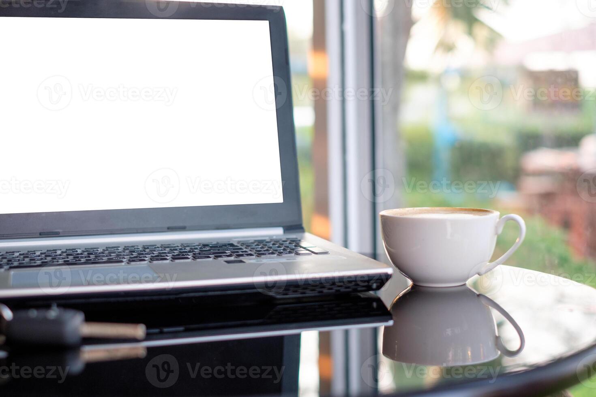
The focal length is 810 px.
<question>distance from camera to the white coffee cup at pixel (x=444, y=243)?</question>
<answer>25 in.</answer>
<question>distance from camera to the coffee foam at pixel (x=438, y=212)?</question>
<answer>28 in.</answer>
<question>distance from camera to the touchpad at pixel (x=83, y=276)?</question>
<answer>23 in.</answer>
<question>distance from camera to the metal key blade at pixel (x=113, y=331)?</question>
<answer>21 in.</answer>
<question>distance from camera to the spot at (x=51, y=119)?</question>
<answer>30 in.</answer>
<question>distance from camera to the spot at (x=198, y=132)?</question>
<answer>32 in.</answer>
